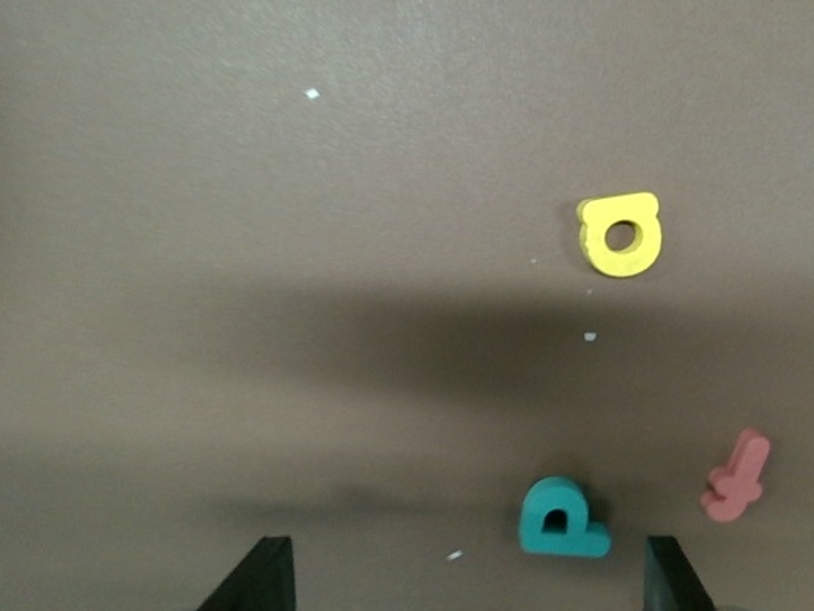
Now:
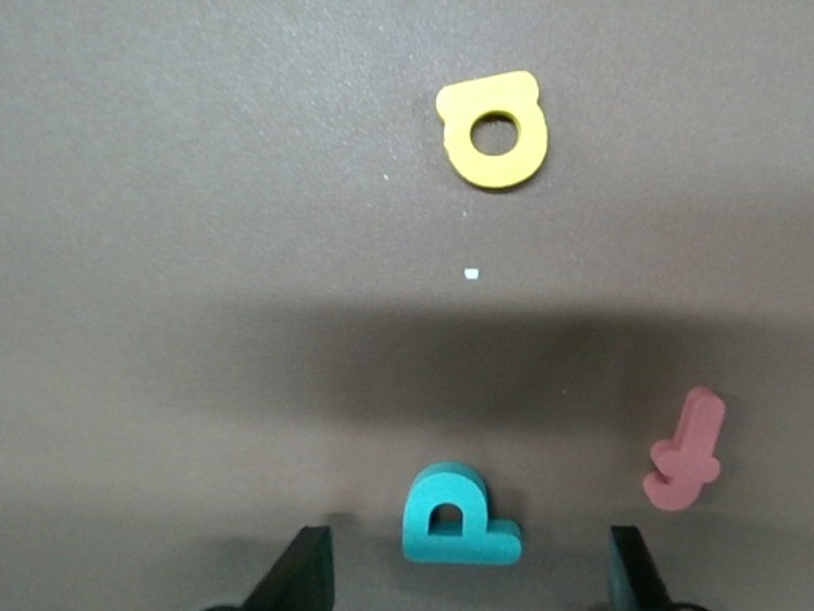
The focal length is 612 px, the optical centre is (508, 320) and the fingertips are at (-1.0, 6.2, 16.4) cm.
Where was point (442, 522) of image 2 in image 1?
[553, 523]
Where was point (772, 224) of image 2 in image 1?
out of view
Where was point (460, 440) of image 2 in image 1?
[567, 457]
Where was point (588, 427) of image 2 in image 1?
[663, 454]
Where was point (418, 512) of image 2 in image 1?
[535, 515]
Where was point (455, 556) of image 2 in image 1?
[559, 549]
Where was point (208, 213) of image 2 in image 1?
[393, 278]
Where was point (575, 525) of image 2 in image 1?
[644, 529]
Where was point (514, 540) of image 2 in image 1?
[604, 540]
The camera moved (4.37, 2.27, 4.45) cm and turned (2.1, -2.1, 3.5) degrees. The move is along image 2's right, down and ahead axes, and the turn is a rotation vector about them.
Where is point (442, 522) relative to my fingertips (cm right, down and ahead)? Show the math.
In image 1: (553, 523)
Lens distortion: small
Corrected for the turn = (553, 523) rotated by (-2.1, 2.1, -3.5) degrees = (590, 545)
Shift in x = 590 - 442 = 148 px
Pixels from centre = 590 - 508 = 82 px
Depth = (focal length * move right - pixels from centre * move ahead) / shift = (612 * 4.37 - 82 * 4.45) / 148 = (2674.44 - 364.9) / 148 = 2309.54 / 148 = 15.6 cm
Right of the camera = (x - centre x) * depth / focal length = (442 - 508) * 15.6 / 612 = -1.7 cm
Down from the camera = (y - centre y) * depth / focal length = (522 - 320) * 15.6 / 612 = 5.1 cm
Offset = (right, down, depth) - fingertips = (-1.7, 5.1, 15.6) - (-1.0, 6.2, 16.4) = (-0.7, -1.1, -0.8) cm
Between the fingers? maybe
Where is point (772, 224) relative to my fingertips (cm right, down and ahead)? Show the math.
In image 1: out of view, so can't triangulate
Estimated depth ~ 15.9 cm
Right of the camera = (x - centre x) * depth / focal length = (772 - 508) * 15.9 / 612 = 6.9 cm
Down from the camera = (y - centre y) * depth / focal length = (224 - 320) * 15.9 / 612 = -2.5 cm
Offset = (right, down, depth) - fingertips = (6.9, -2.5, 15.9) - (-1.0, 6.2, 16.4) = (7.9, -8.7, -0.5) cm
Between the fingers? no
